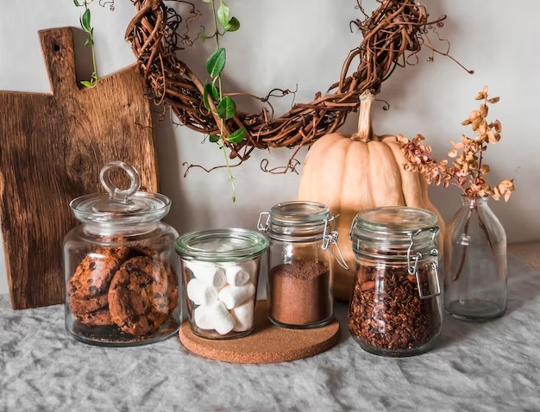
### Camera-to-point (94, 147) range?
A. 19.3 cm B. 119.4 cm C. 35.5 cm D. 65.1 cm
B

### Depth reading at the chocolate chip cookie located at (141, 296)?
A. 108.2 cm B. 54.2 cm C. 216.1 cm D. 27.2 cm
A

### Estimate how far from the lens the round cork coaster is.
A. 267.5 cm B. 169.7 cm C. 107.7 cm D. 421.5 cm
C

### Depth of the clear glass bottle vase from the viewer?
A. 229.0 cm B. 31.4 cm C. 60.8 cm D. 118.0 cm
D

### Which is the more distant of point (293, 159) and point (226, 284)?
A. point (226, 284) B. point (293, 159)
B

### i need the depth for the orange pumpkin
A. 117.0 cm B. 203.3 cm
A

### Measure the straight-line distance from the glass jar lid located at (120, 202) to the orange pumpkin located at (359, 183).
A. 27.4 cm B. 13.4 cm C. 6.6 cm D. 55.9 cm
A

